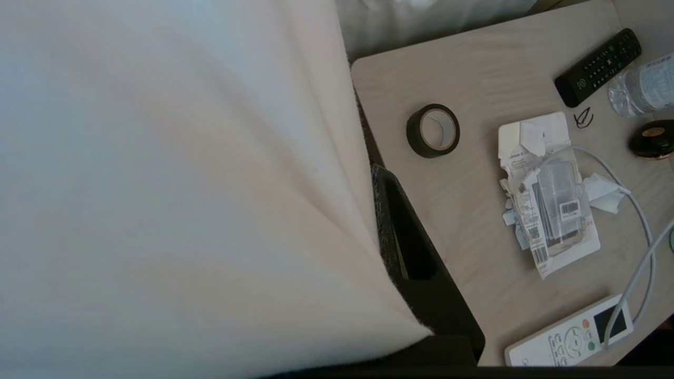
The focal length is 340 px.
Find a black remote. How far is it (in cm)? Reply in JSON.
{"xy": [597, 66], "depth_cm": 49.0}
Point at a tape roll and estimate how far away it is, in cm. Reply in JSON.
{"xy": [433, 130], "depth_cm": 37.3}
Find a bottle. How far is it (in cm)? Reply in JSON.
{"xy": [642, 87], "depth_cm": 47.0}
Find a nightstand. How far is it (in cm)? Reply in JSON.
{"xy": [474, 63], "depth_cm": 42.6}
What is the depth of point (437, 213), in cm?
38.3
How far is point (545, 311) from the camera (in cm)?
42.4
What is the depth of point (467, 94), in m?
0.416
